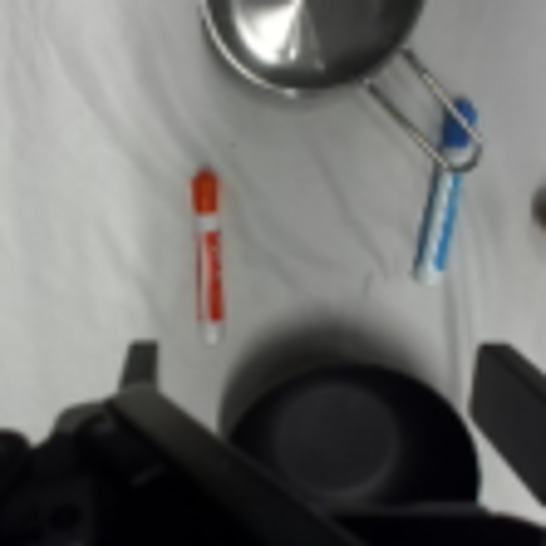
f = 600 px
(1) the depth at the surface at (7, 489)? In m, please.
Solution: roughly 0.089 m
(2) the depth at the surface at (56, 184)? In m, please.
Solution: roughly 0.417 m
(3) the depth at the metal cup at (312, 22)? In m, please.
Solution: roughly 0.397 m
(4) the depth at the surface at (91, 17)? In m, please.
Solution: roughly 0.392 m
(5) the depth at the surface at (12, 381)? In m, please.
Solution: roughly 0.449 m
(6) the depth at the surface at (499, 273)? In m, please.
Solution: roughly 0.451 m
